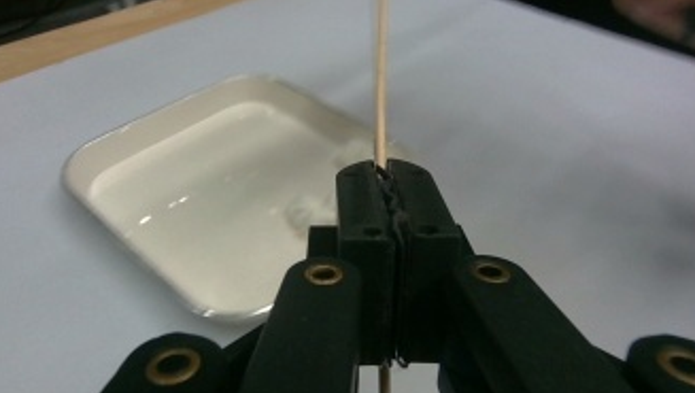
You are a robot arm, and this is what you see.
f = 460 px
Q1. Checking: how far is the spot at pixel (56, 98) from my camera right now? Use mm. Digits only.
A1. 309

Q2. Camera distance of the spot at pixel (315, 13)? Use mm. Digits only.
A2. 438

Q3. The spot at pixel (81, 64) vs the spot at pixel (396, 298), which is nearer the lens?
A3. spot at pixel (396, 298)

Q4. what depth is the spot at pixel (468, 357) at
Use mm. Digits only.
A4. 71

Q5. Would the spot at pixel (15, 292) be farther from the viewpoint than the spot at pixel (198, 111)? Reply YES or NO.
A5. NO.

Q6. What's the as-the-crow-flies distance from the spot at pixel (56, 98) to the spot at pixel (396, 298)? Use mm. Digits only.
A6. 320

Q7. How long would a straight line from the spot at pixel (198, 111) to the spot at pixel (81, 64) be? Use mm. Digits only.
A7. 123

